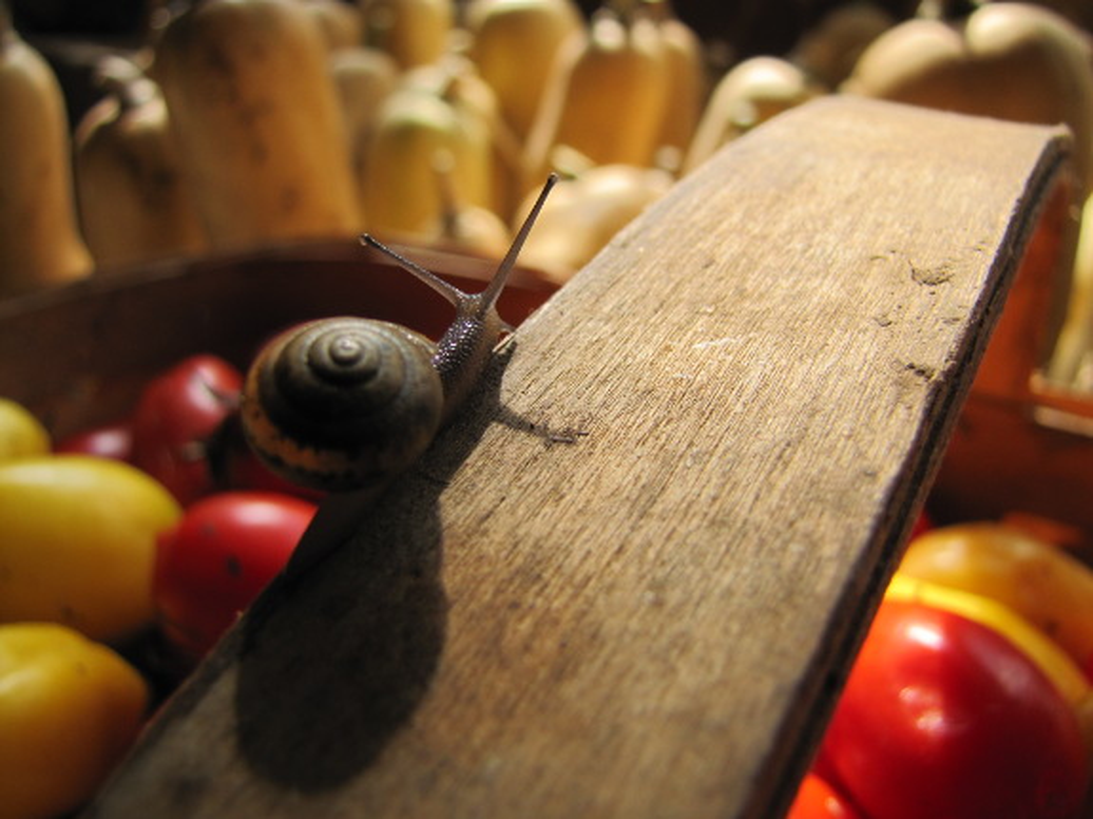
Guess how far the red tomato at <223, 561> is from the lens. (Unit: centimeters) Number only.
27.7
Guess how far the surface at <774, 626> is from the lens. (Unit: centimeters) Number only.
18.0
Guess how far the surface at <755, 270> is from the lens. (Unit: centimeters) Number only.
23.2
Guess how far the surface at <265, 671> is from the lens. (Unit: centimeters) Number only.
18.5
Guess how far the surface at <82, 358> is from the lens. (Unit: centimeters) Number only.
37.4
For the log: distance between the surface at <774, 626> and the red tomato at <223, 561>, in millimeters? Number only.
138
